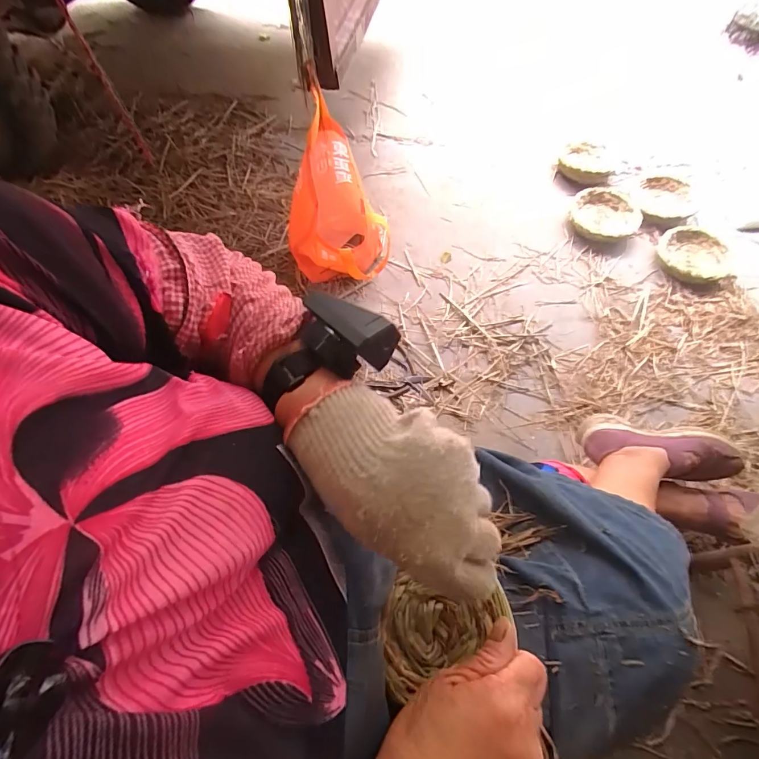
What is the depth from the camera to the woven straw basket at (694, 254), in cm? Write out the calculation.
Opposite edges: (655, 254), (731, 255)
True size across the line of sight ≈ 20.0 cm
Apparent size = √((731 - 655)² + (255 - 254)²) = 76 px
Focal length ≈ 420 px
Distance from the camera = focal length × true size / apparent size = 420 × 20.0 / 76 = 110.5 cm
